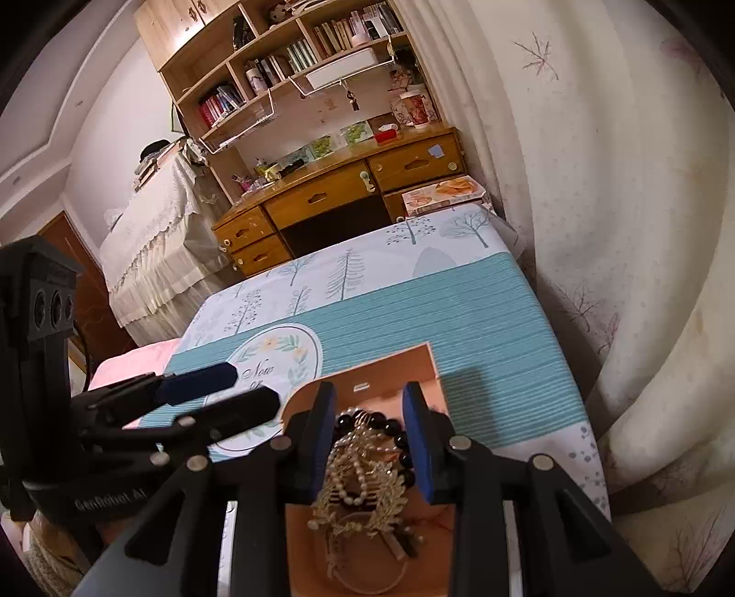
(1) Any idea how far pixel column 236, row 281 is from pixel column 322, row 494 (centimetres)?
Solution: 147.0
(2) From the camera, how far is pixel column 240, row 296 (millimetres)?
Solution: 546
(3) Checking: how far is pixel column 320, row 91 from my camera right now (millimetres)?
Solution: 942
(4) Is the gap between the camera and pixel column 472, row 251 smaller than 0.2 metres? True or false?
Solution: false
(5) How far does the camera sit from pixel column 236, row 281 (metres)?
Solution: 1.424
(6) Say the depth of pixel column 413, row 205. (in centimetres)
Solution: 77.1
